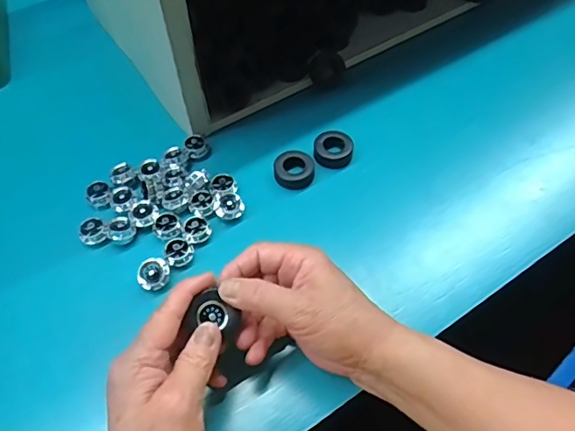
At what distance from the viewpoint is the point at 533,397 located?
315mm

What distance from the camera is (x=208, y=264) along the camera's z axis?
0.431m

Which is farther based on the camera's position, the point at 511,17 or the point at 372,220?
the point at 511,17

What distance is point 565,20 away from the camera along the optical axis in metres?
0.730

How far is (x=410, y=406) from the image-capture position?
1.106 ft

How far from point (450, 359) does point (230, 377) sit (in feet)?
0.533

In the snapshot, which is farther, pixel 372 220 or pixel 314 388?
pixel 372 220

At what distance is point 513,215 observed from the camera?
0.459 m

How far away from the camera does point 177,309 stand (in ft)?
1.078

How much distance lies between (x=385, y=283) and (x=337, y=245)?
0.177 ft

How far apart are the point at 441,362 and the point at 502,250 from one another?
15.3 cm

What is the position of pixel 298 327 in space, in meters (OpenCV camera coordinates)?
(0.007, 0.072, 0.326)

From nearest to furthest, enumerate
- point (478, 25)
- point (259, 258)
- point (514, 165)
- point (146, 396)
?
point (146, 396) < point (259, 258) < point (514, 165) < point (478, 25)

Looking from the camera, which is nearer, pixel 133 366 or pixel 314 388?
pixel 133 366

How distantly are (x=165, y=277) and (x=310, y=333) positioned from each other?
14.6cm

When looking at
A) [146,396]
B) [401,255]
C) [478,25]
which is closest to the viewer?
[146,396]

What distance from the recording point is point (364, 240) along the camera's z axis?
0.452 metres

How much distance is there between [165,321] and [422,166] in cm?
30.5

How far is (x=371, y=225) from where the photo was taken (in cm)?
46.3

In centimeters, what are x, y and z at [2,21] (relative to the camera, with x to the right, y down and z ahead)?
(-35.2, -24.0, 62.6)

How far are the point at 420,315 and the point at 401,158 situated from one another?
7.19 inches

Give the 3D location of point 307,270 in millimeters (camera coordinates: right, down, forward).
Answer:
(13, 37, 347)

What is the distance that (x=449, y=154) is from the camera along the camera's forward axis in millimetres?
521
